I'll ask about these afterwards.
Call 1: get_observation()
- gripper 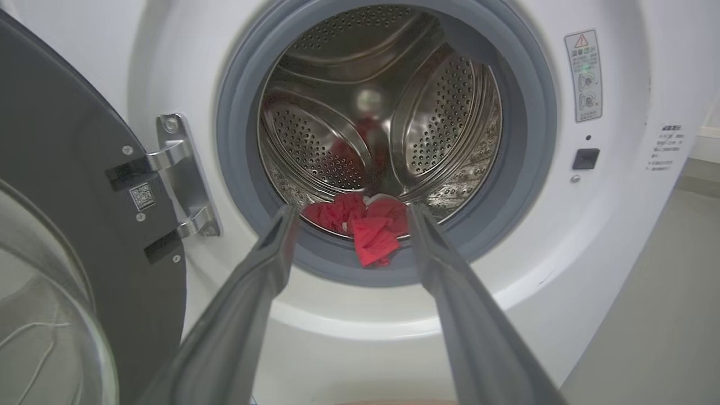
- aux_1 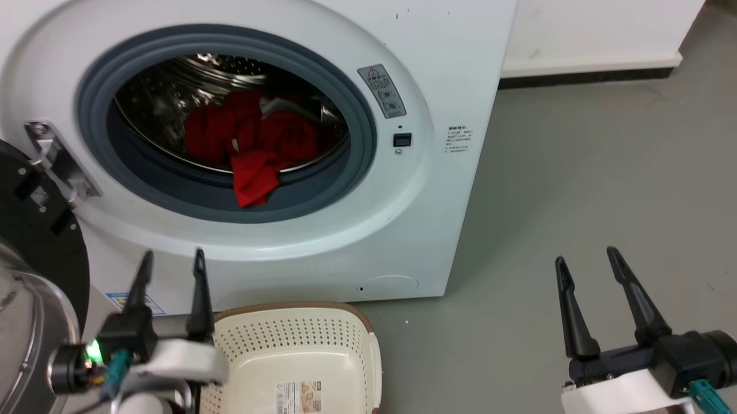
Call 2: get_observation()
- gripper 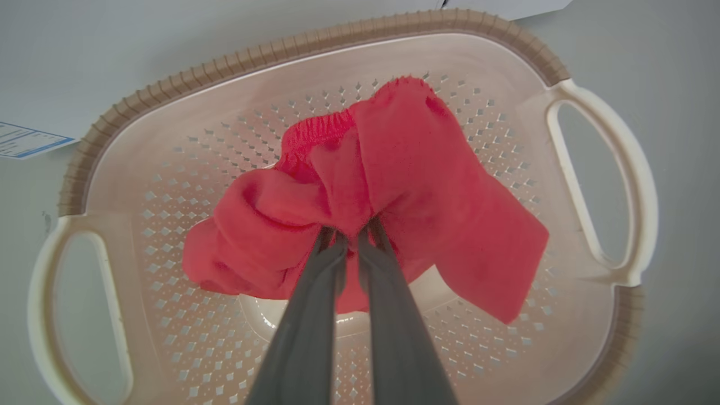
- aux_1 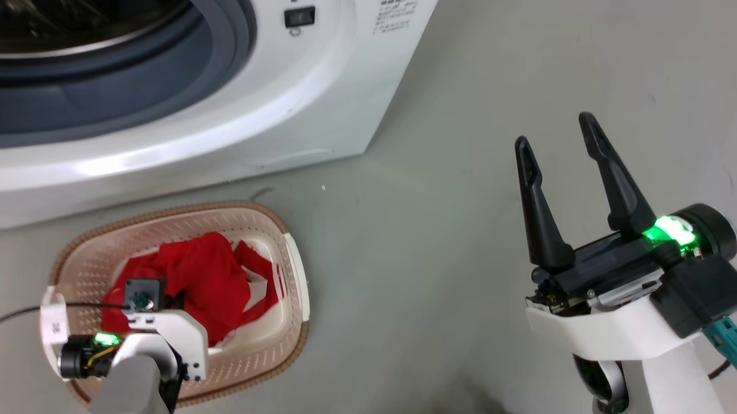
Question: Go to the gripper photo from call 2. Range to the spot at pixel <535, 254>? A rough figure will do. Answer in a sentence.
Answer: The spot at pixel <535, 254> lies at roughly 0.13 m from the camera.

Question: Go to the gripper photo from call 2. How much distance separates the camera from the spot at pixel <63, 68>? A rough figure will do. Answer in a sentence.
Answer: From where the picture was taken, the spot at pixel <63, 68> is about 0.18 m away.

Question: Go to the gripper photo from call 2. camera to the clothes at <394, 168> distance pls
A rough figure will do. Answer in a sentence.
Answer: In camera coordinates, the clothes at <394, 168> have a depth of 0.10 m.

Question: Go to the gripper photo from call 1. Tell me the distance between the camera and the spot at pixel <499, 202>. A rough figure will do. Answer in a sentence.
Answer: Relative to the camera, the spot at pixel <499, 202> sits at a depth of 0.32 m.

